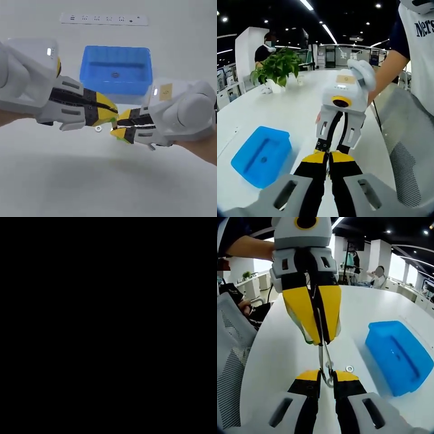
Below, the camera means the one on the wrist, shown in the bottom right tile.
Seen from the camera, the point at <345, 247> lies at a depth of 138.7 cm.
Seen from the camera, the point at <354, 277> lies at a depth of 195.0 cm.
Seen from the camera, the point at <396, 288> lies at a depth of 206.4 cm.
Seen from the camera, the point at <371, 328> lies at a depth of 18.3 cm.
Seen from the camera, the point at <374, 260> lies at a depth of 284.6 cm.
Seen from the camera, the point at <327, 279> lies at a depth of 8.5 cm.
